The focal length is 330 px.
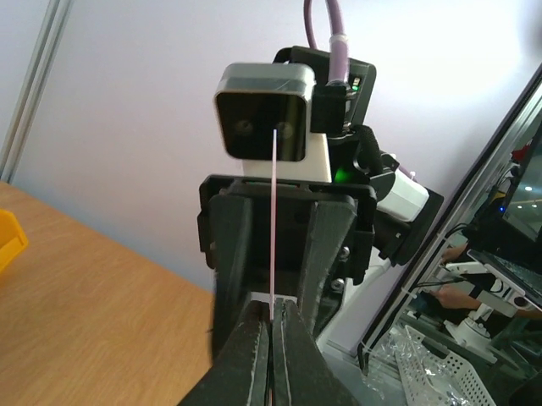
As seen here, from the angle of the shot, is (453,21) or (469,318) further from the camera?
(469,318)

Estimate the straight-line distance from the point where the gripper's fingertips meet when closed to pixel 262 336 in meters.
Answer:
0.023

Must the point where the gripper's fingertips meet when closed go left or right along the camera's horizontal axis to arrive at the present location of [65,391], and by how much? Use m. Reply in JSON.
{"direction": "left", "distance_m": 0.266}

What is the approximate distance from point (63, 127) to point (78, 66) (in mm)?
148

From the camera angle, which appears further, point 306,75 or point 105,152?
point 105,152

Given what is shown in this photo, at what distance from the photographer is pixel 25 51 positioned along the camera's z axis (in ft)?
2.375

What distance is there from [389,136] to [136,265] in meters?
0.641

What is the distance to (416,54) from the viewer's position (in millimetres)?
700

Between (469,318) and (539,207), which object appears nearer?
(539,207)

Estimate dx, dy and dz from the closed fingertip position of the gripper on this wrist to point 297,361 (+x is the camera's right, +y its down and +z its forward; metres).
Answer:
(0.005, -0.004, -0.035)

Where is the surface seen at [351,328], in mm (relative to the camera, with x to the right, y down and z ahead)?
(210, 325, 838)

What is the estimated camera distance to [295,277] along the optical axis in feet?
0.621

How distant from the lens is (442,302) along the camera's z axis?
129.9 cm

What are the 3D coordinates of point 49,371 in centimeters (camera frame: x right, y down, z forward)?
(-29.5, 23.1, 44.2)

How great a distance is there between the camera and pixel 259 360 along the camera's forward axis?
0.214ft

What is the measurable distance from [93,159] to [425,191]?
0.735 meters

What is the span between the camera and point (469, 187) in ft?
2.373

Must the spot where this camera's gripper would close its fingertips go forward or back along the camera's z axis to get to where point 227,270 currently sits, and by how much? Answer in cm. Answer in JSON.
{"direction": "forward", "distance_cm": 4.7}

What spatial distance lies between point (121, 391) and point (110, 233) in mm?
448

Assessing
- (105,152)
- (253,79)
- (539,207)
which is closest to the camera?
(253,79)

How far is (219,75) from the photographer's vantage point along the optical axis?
74.3 centimetres

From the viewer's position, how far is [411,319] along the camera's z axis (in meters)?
1.219

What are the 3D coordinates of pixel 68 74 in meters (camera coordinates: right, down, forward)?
(-0.469, -0.295, 0.769)

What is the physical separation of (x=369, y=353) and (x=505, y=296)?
13.40 inches

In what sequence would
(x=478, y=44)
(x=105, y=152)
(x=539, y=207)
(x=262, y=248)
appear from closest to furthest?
(x=262, y=248) < (x=539, y=207) < (x=478, y=44) < (x=105, y=152)

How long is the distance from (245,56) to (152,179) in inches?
14.16

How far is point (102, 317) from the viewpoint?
22.44 inches
